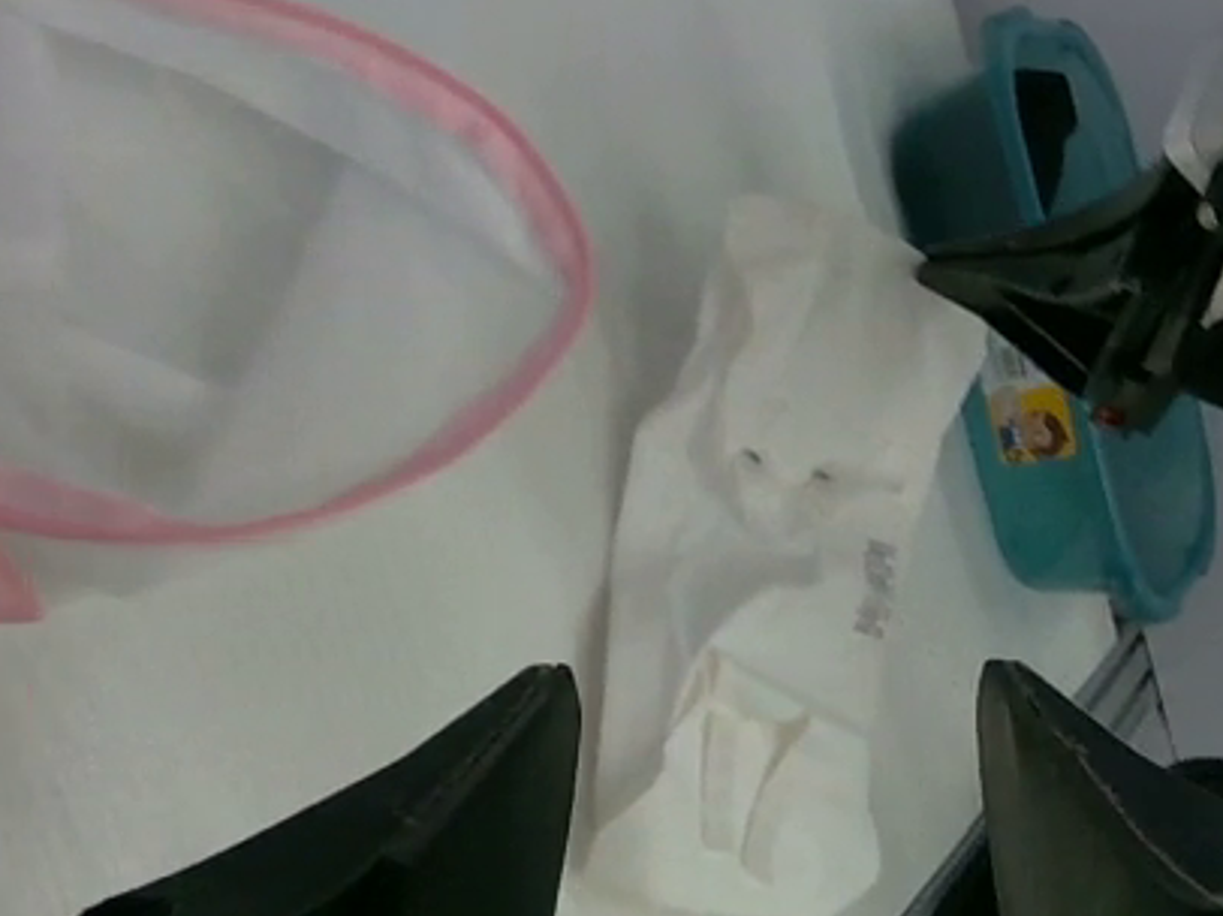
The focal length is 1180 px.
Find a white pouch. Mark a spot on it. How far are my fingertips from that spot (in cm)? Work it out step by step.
Where the fingertips would meet: at (773, 693), depth ≈ 14.9 cm
White pouch: at (787, 456), depth ≈ 47.3 cm
Ahead = object depth - fingertip depth = 47.3 - 14.9 = 32.4 cm
Right of the fingertips ≈ 0.8 cm
Down from the fingertips ≈ -5.3 cm
Distance = sqrt(ahead^2 + right^2 + down^2) = sqrt(32.4^2 + 0.8^2 + (-5.3)^2) = 32.8 cm
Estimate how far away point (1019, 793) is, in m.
0.123
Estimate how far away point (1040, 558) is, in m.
0.702
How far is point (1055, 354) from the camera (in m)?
0.434
